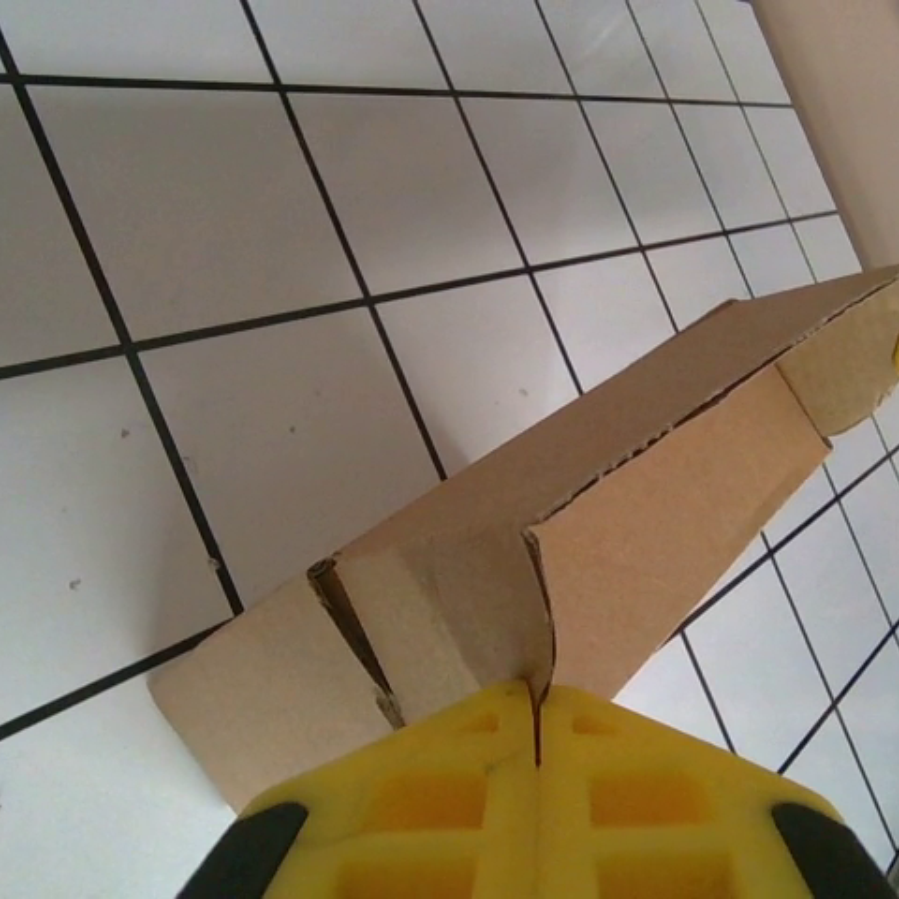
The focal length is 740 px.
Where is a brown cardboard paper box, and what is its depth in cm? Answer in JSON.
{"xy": [605, 519], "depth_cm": 14.3}
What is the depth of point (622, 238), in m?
0.439
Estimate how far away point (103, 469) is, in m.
0.237
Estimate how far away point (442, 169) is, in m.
0.364
